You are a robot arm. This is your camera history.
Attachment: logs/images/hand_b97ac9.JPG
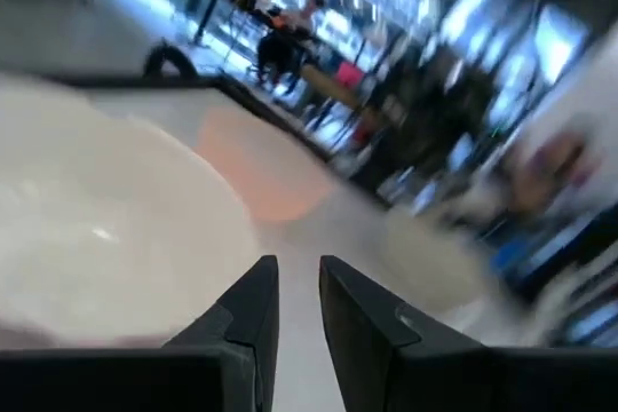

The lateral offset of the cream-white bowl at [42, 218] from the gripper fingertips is 14.2 cm left.
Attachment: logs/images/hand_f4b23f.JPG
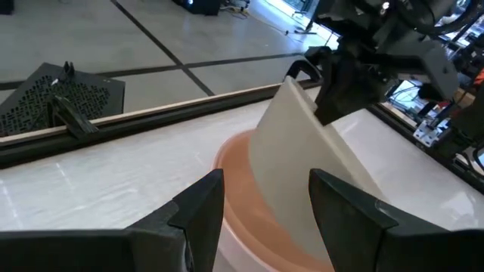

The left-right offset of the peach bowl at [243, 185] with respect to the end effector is 1.2 cm left.
